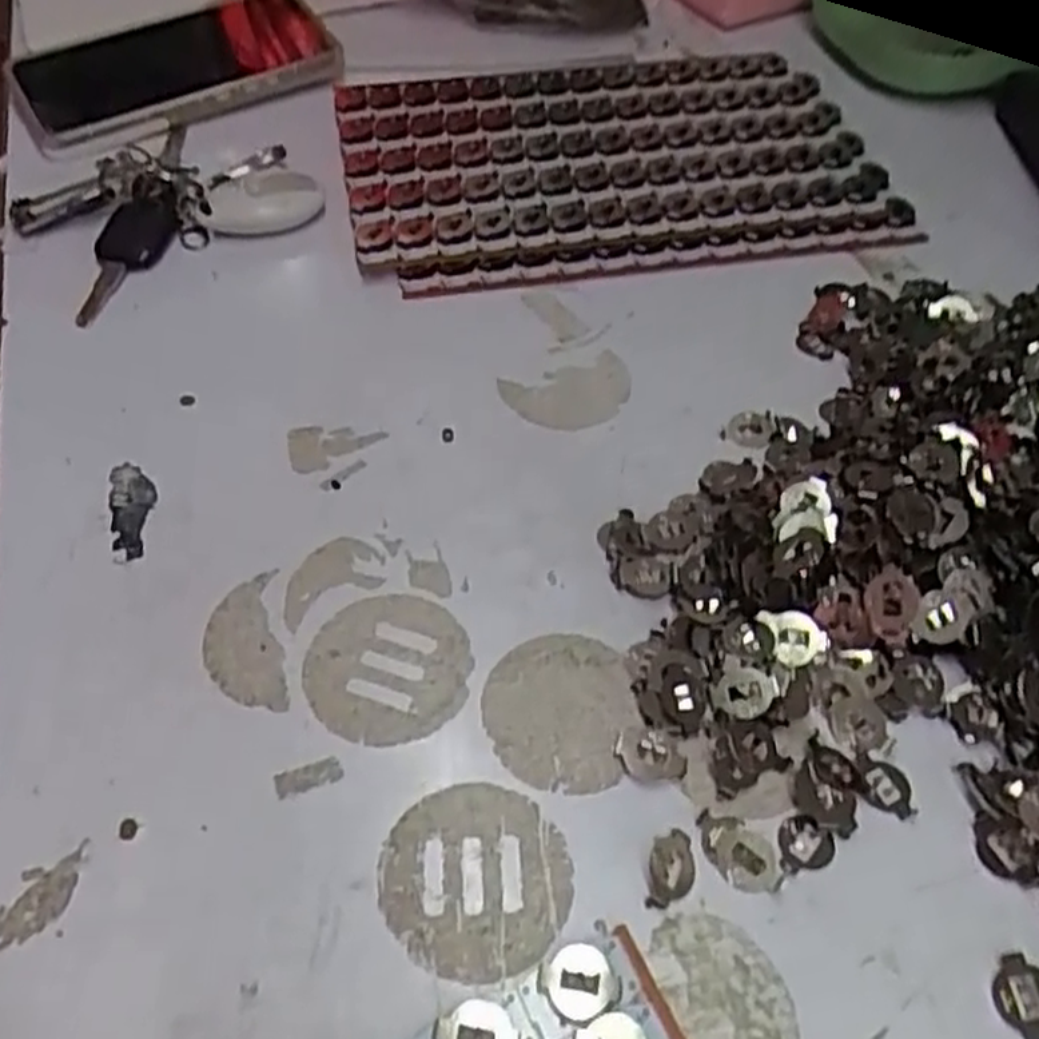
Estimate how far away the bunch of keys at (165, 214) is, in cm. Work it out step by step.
Endpoints: (75, 317), (324, 202)
Real size ≈ 13.0 cm
Size in pixels = √((324 - 75)² + (317 - 202)²) = 274 px
Focal length ≈ 960 px
Depth = focal length × real size / size in pixels = 960 × 13.0 / 274 = 45.5 cm
